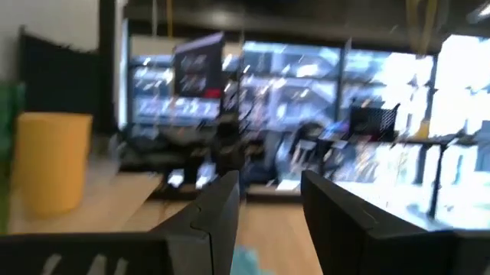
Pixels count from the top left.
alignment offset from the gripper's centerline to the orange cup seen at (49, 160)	Left 25 centimetres; down 7 centimetres
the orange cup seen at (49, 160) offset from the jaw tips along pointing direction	17 centimetres
